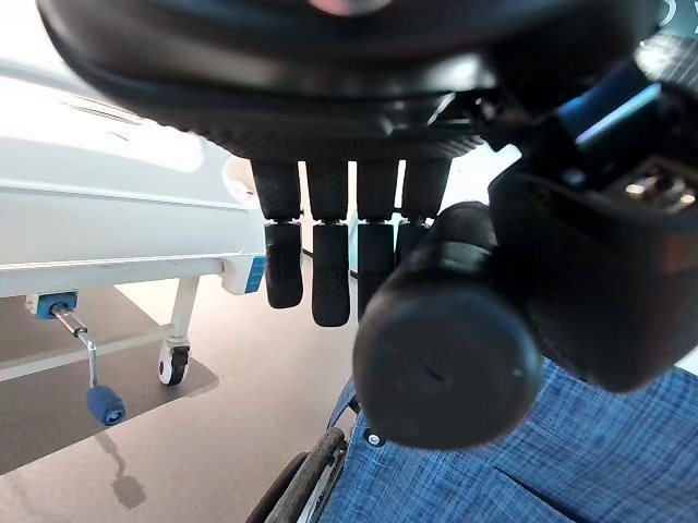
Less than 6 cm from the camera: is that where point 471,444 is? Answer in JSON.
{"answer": true}
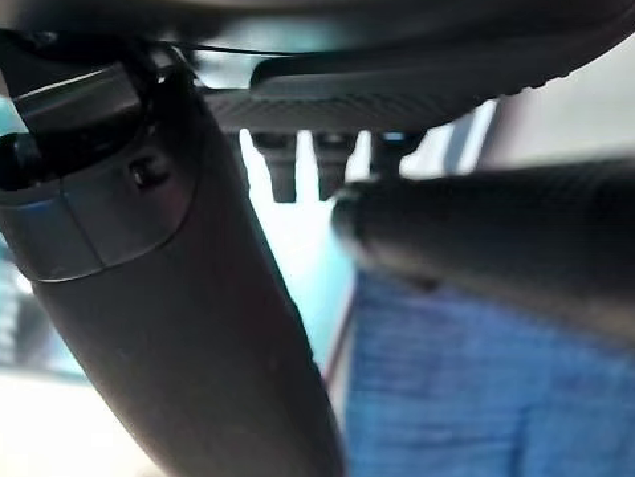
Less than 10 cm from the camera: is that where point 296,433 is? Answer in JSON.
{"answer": true}
